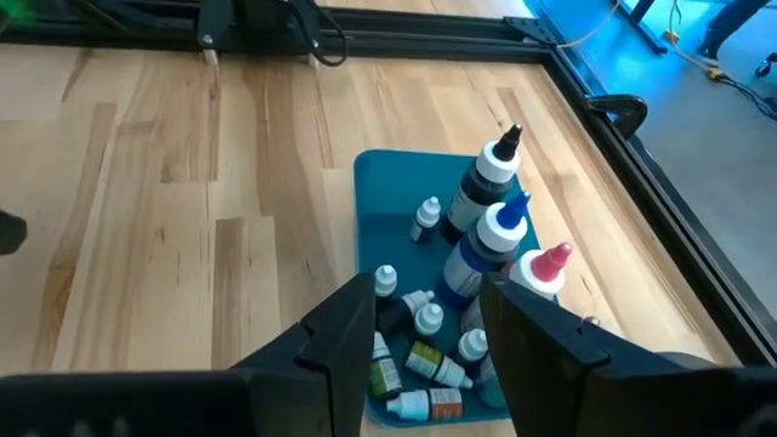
If y increases upward from the bottom of the image, is the y of the bottle located at x=487, y=181 minus the y of the cap located at x=549, y=262 negative or positive?
Answer: positive
For someone facing the lens head-on, which arm, left or right, could reach the cap located at x=549, y=262 without crossing their body?
Answer: left
If an object at the centre and the cap located at x=549, y=262 were listed from right to left, would the cap located at x=549, y=262 be listed before or after the centre object?
Answer: before
